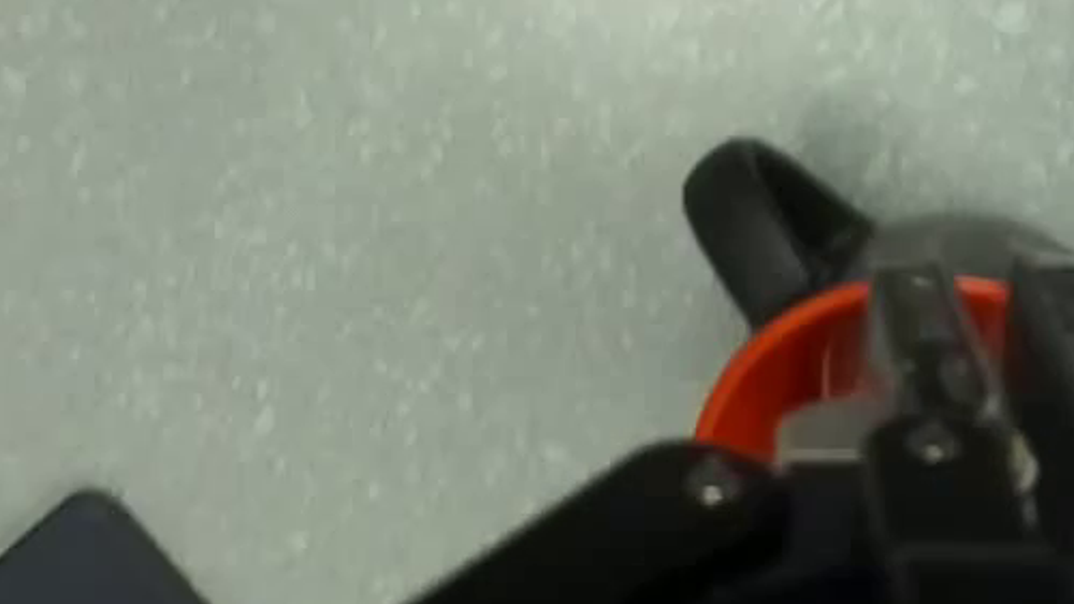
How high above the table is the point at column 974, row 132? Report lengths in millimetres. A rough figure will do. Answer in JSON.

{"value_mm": 0}

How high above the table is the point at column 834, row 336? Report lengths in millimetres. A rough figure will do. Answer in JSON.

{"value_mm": 91}

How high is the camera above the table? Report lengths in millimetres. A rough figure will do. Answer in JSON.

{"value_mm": 343}

